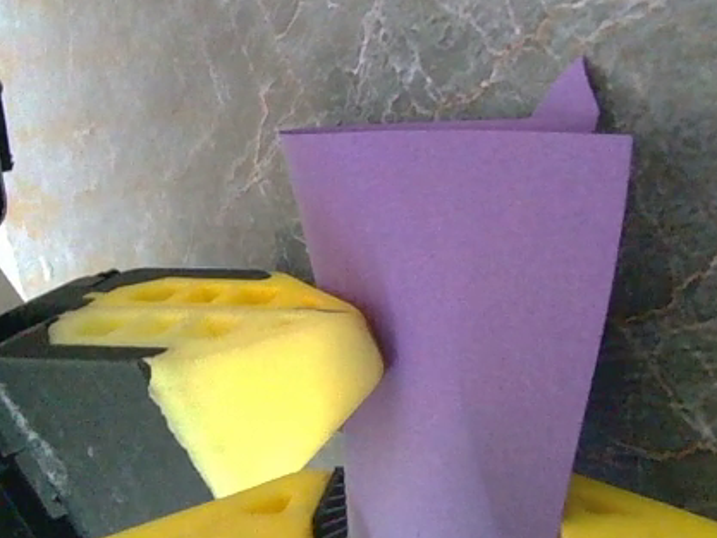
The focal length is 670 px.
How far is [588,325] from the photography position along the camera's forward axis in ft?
0.271

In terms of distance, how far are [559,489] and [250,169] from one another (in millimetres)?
121

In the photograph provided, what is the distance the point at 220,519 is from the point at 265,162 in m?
0.105

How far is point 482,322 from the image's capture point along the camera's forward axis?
10.1 centimetres

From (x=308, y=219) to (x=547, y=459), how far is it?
0.247 ft

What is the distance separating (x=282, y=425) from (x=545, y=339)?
5.3cm

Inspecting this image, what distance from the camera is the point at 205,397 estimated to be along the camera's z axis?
0.383 ft

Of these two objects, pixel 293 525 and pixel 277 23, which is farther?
pixel 277 23

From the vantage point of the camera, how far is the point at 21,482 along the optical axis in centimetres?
14.2

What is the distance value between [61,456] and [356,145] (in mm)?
78

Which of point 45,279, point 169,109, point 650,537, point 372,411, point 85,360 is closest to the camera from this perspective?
point 650,537

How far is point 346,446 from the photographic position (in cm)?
16.0

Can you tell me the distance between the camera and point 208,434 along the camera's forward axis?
0.117 m

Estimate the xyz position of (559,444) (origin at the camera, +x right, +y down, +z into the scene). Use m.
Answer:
(0.028, 0.024, 0.090)

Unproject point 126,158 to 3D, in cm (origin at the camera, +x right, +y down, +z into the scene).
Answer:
(-8.7, -4.2, 26.4)

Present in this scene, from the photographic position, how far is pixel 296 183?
14.6cm

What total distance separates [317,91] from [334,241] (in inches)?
1.23

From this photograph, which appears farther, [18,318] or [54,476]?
[18,318]

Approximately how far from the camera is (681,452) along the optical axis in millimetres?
87

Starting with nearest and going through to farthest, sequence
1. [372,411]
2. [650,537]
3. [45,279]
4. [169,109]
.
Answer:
[650,537]
[372,411]
[169,109]
[45,279]

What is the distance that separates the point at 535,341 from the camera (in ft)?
0.302

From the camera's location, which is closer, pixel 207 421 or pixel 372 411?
pixel 207 421

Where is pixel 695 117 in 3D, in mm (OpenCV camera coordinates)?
(39, -18, 73)
